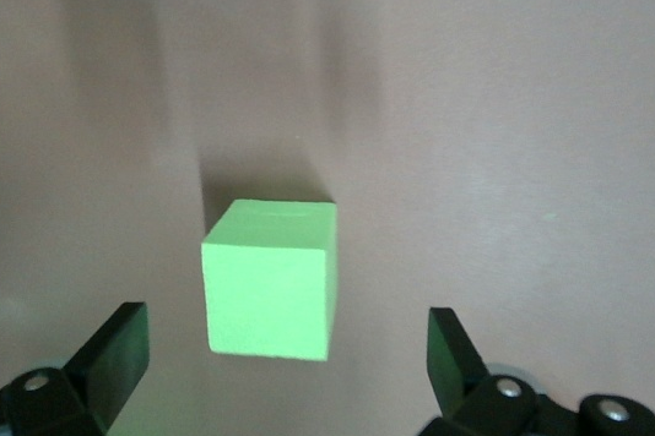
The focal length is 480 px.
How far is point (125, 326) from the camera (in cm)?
13.3
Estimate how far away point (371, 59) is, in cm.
25.3
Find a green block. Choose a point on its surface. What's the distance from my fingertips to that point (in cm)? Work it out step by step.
Where the fingertips would meet: pixel (289, 330), depth ≈ 16.4 cm
Green block: pixel (269, 278), depth ≈ 21.2 cm
Forward = object depth − fingertip depth = 21.2 − 16.4 = 4.8 cm
Right of the fingertips ≈ -1.2 cm
Down from the fingertips ≈ -0.5 cm
Distance = √(forward² + right² + down²) = √(4.8² + (-1.2)² + (-0.5)²) = 5.0 cm
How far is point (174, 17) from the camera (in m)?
0.258
